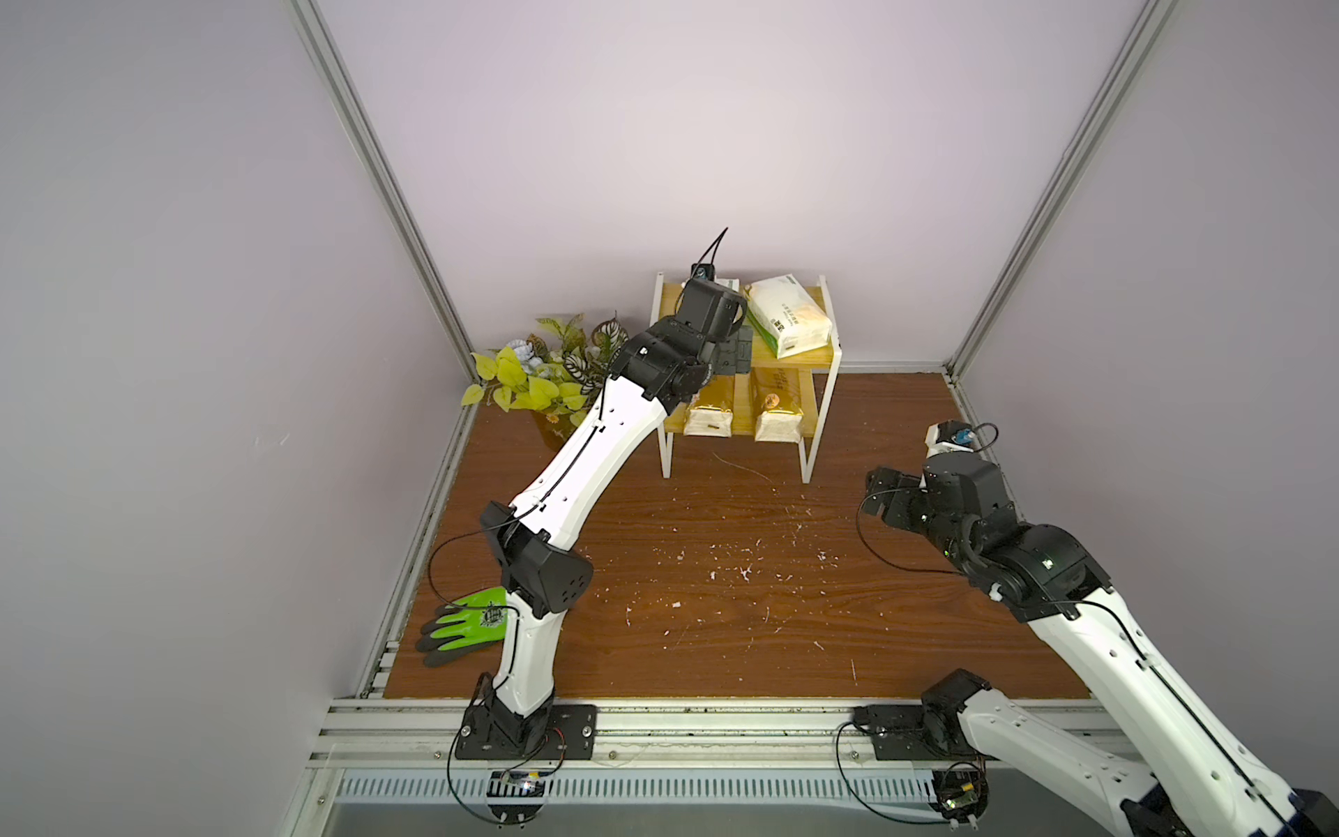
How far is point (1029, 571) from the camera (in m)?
0.445
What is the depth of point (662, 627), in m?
0.850
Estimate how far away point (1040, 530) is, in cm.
48.2
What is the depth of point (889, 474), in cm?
63.3
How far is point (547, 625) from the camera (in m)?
0.552
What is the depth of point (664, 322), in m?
0.584
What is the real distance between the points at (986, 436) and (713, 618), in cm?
76.8
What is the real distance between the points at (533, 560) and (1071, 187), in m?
1.060
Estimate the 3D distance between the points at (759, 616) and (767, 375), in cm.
41.3
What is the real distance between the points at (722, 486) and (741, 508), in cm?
6.1
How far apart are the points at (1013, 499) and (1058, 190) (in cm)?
59.9
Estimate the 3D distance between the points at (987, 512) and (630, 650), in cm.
59.7
